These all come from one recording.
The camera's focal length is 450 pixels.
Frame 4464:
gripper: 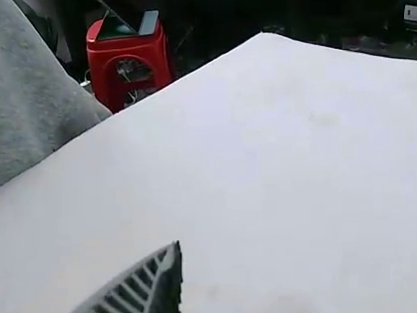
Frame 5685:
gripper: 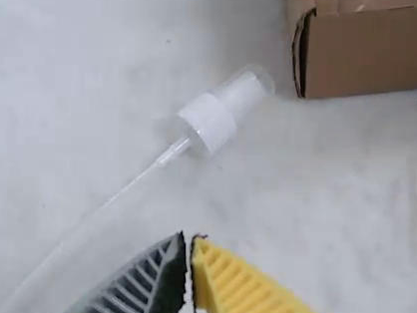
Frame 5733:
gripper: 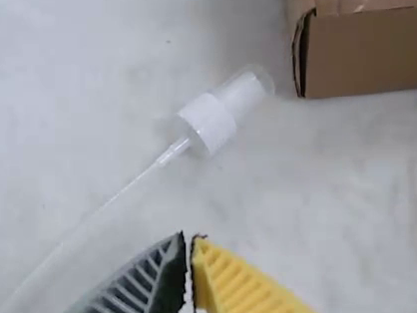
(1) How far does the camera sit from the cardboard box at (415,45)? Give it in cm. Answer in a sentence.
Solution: Looking through the camera, the cardboard box at (415,45) is about 17.3 cm away.
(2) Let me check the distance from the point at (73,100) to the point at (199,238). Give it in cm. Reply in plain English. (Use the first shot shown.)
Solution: Straight-line distance, the point at (73,100) to the point at (199,238): 22.3 cm.
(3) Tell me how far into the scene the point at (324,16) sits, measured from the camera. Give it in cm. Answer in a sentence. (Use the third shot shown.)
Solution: The camera sees the point at (324,16) at a depth of 15.9 cm.
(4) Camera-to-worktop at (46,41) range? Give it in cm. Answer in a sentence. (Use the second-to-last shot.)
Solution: The distance between the lens and the worktop at (46,41) is 23.6 cm.
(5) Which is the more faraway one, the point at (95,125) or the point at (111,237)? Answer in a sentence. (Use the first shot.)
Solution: Comparing the point at (95,125) with the point at (111,237), the object at greater depth is the point at (95,125).
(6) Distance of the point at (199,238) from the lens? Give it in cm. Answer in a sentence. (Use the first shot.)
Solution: The range from the camera to the point at (199,238) is 30.4 cm.
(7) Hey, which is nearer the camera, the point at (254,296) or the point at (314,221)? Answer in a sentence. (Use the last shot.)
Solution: Comparing the point at (254,296) with the point at (314,221), the nearer to the camera is the point at (254,296).
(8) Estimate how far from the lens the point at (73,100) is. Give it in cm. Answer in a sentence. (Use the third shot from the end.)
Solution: The camera depth at the point at (73,100) is 44.9 cm.
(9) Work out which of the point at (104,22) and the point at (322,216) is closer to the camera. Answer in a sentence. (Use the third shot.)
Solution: Of the point at (104,22) and the point at (322,216), nearest the camera position is the point at (322,216).
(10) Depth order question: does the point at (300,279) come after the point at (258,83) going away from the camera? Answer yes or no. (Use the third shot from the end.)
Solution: no
